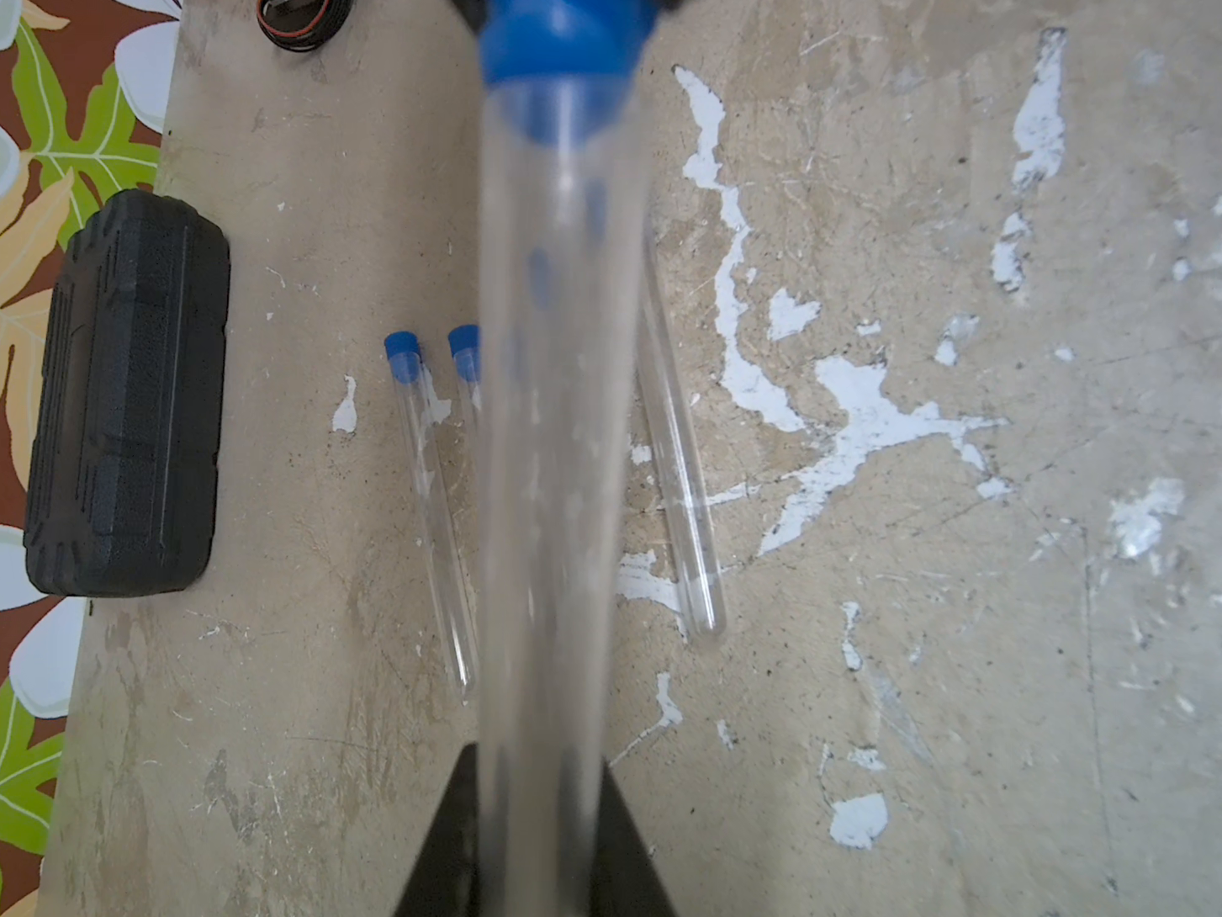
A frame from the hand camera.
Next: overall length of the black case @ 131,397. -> 0.240 m
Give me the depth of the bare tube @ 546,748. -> 0.062 m
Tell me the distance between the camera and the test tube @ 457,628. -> 0.249 m
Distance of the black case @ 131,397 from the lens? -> 0.341 m
